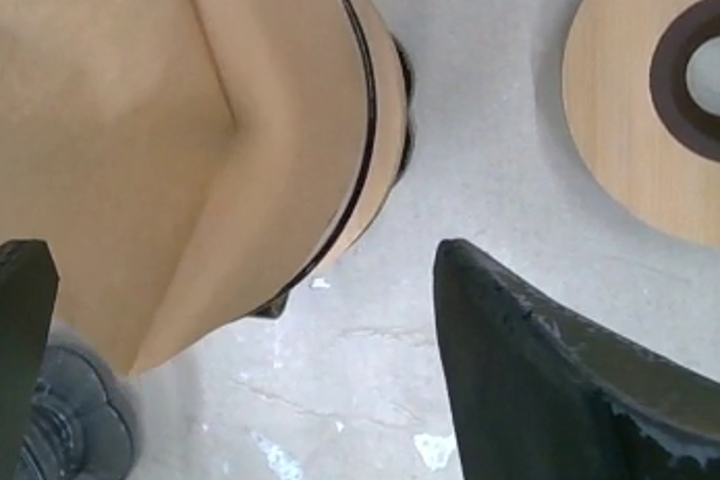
lateral correction for the coffee filter @ <125, 77>:
left
approach-axis distance from the fingertips to the coffee filter @ <125, 77> (cm):
8
